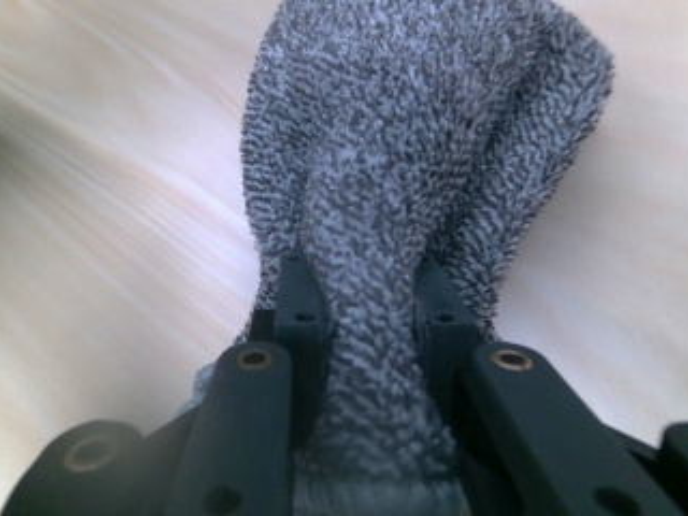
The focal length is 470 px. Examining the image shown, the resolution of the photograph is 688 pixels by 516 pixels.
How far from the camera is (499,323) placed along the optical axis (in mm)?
131

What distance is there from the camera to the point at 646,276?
13.1 cm

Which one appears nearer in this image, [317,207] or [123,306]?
[317,207]

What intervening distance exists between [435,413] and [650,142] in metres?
0.120

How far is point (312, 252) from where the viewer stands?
91mm

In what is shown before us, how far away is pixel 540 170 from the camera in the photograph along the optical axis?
10.0 cm

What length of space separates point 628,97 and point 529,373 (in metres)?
0.126

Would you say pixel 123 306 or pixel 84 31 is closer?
pixel 123 306

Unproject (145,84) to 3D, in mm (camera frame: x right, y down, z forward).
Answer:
(-84, -73, 192)

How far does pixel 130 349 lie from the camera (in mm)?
143

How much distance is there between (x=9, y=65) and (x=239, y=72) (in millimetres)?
123

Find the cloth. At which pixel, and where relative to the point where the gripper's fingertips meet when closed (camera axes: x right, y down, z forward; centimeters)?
(418, 130), offset (1.3, -3.1, -2.1)

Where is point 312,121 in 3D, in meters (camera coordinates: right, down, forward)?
(-0.007, -0.031, 0.105)

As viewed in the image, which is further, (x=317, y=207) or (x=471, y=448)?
(x=317, y=207)

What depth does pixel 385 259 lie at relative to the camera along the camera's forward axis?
8.6cm

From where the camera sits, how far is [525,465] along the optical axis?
5.4 centimetres

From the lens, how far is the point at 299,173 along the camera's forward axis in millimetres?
105

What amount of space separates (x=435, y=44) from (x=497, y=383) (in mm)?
68
